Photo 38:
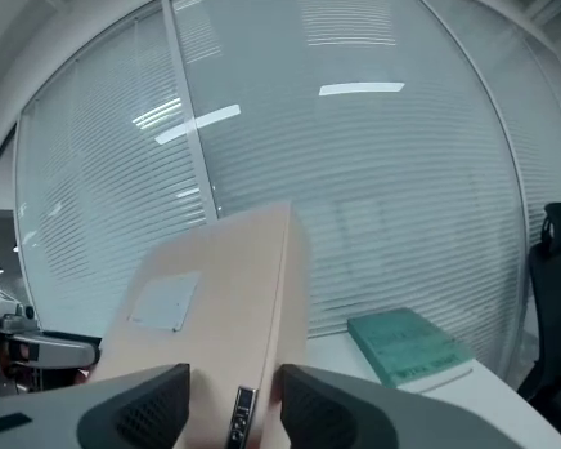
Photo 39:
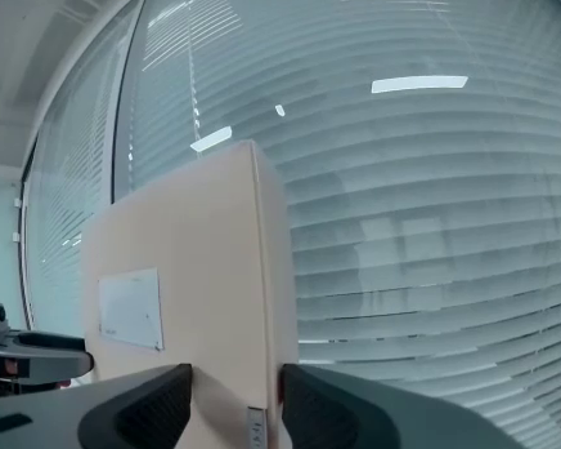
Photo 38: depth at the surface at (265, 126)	51.8 cm
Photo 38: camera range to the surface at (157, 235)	49.4 cm
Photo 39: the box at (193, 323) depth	8.4 cm
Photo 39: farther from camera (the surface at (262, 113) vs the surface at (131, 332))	The surface at (262, 113)
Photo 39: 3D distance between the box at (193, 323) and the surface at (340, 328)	12.6 cm
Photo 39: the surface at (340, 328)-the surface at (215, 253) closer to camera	The surface at (215, 253)
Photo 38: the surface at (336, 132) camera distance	51.8 cm
